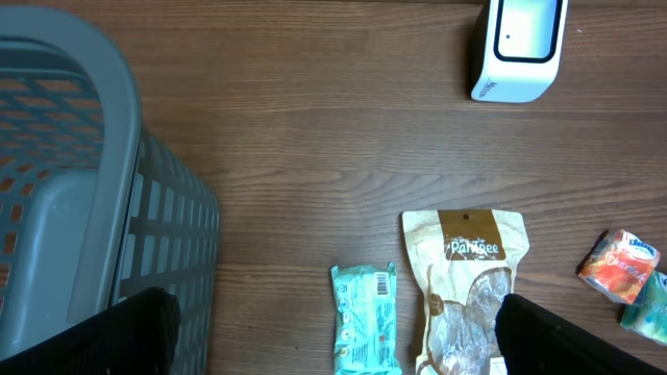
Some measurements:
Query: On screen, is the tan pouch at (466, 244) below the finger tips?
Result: No.
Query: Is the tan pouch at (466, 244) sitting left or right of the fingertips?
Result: Right.
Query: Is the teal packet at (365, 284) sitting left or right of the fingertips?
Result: Right.
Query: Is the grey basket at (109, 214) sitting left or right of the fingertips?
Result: Left.
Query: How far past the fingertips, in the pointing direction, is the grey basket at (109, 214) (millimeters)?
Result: 42 millimeters.
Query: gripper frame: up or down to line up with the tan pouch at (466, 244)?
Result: Down.
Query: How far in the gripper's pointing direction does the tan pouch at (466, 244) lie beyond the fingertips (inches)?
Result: 9.9 inches.
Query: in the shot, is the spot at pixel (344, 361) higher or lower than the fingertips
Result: Lower.
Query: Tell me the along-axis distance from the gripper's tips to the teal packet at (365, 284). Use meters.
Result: 0.235 meters.
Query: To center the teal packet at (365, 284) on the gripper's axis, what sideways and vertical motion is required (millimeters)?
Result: Right by 35 millimeters, then down by 202 millimeters.
